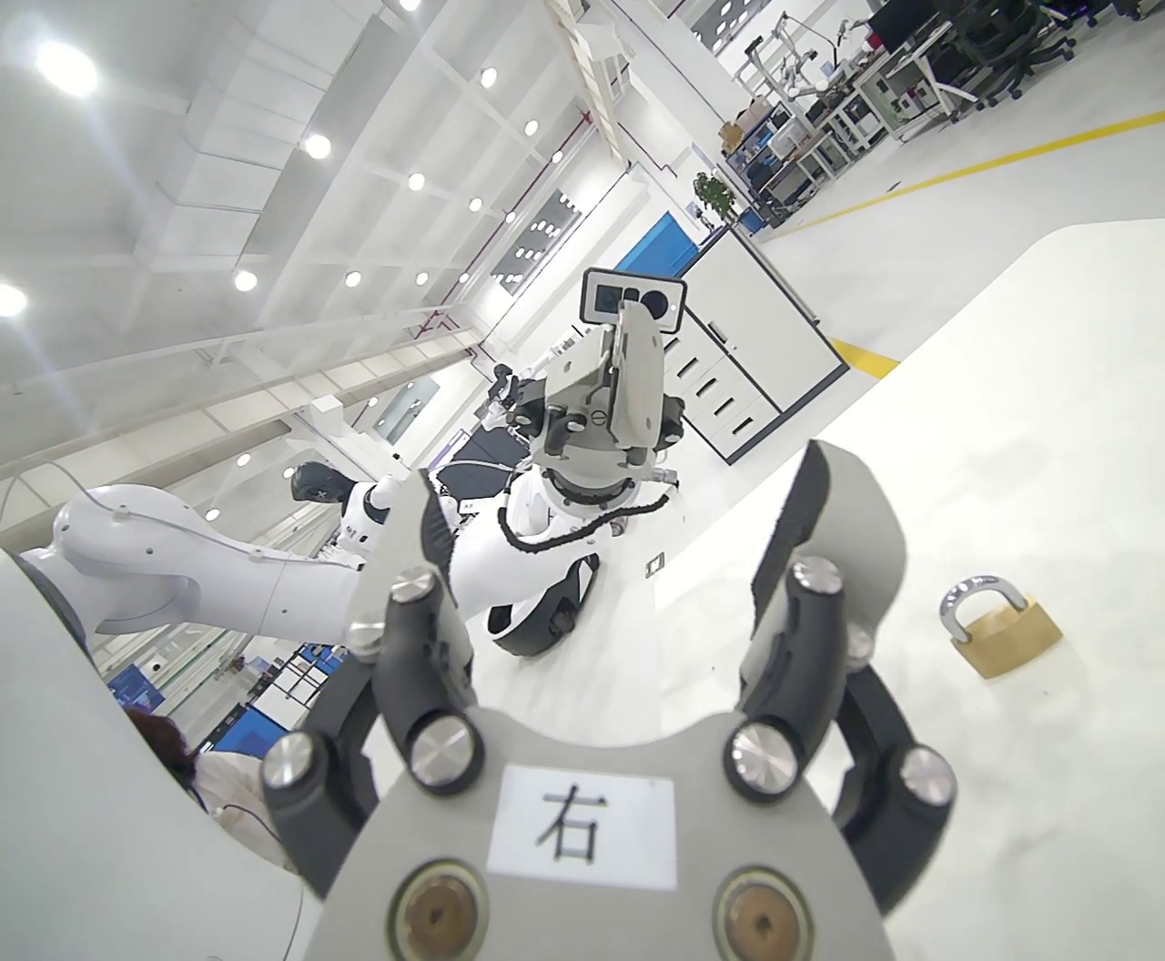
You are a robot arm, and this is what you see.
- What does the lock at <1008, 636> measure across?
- 42 millimetres
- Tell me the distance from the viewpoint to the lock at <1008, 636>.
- 205 millimetres
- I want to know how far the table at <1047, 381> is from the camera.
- 310 millimetres
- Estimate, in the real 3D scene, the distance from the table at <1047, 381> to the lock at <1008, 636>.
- 222 millimetres
